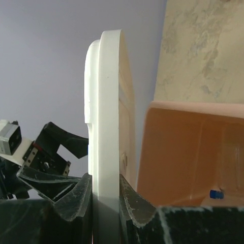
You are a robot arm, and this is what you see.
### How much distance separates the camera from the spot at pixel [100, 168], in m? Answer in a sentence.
The distance between the lens and the spot at pixel [100, 168] is 0.101m.

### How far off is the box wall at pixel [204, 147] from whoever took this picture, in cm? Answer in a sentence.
The distance between the lens and the box wall at pixel [204, 147] is 40.1cm.

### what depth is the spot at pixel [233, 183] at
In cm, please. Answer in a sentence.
From where the picture was taken, the spot at pixel [233, 183] is about 36.6cm away.

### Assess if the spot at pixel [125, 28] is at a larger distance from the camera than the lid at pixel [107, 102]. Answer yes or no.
yes

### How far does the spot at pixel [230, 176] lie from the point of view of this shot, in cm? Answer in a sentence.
Relative to the camera, the spot at pixel [230, 176] sits at a depth of 37.3cm.

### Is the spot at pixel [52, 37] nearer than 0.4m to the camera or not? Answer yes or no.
no

